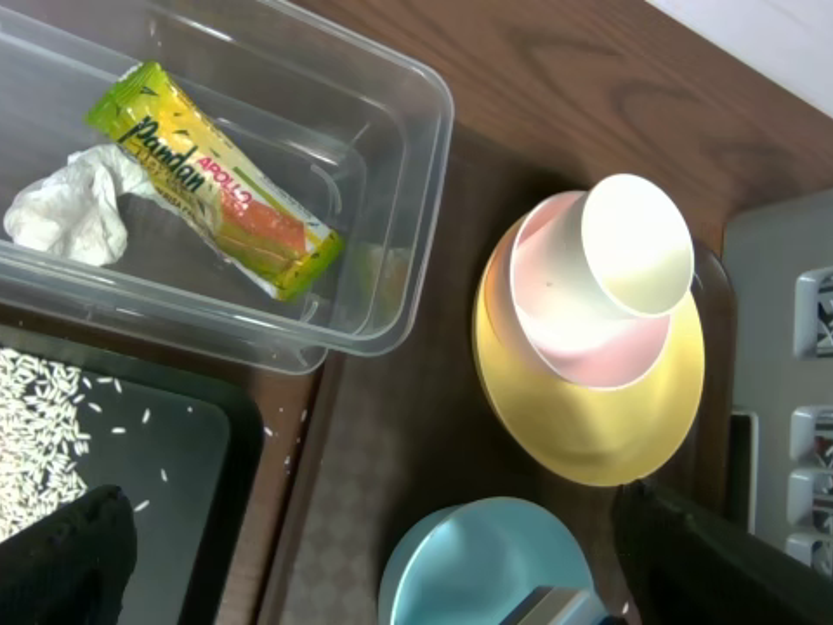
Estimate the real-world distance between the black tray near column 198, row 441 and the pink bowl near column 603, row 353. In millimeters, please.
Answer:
Straight line: 248 millimeters.
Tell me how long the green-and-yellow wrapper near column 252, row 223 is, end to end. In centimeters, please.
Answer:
Approximately 13.2 centimeters.
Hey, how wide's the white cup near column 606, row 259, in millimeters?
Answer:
Around 92 millimeters across.
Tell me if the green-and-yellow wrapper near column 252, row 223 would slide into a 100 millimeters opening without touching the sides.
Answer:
Yes
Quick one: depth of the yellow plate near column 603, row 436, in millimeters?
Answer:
I'd say 372 millimeters.
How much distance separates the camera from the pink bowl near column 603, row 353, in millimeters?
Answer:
Somewhere near 357 millimeters.
